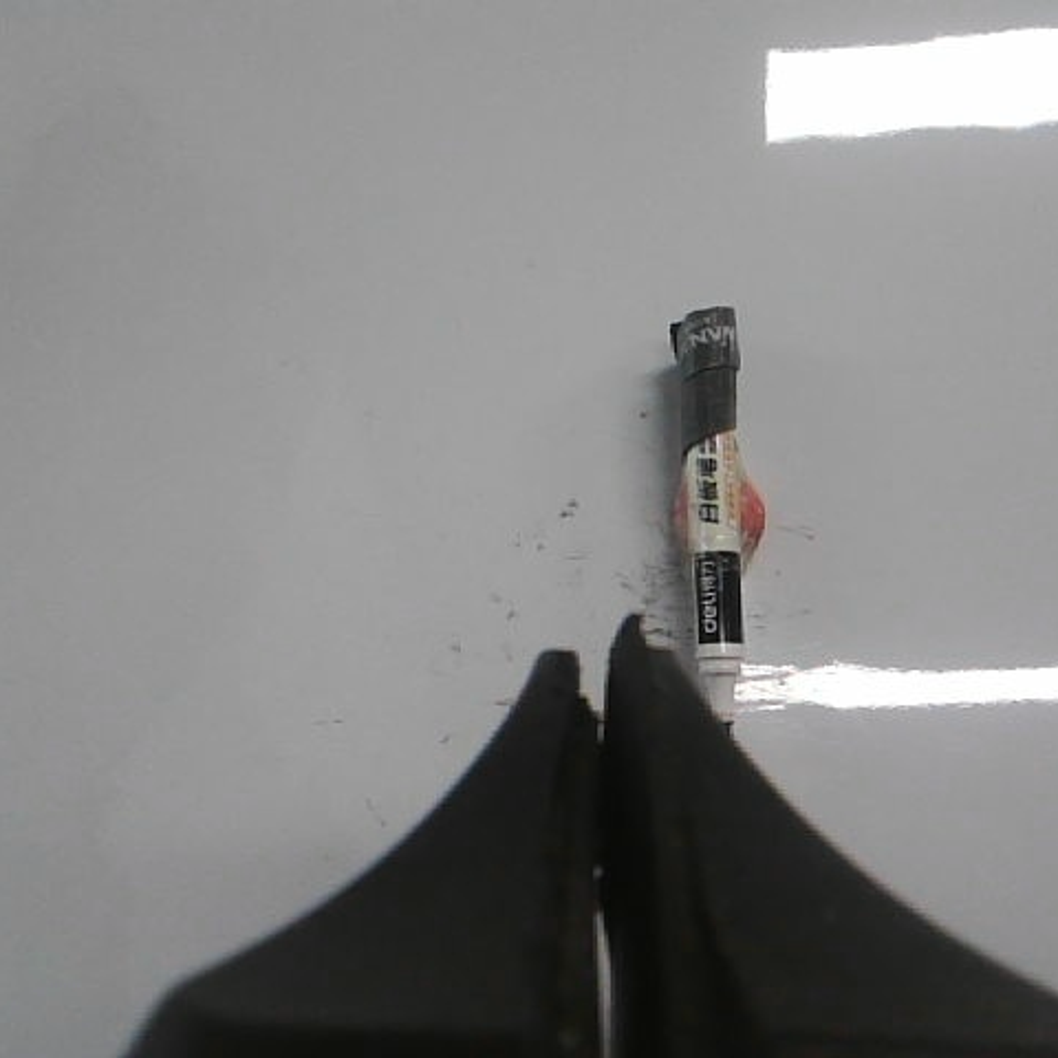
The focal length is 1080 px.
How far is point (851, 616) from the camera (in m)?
0.35
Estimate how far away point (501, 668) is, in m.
0.35
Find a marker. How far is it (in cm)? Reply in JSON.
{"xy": [721, 516], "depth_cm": 33.1}
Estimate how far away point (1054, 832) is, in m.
0.33
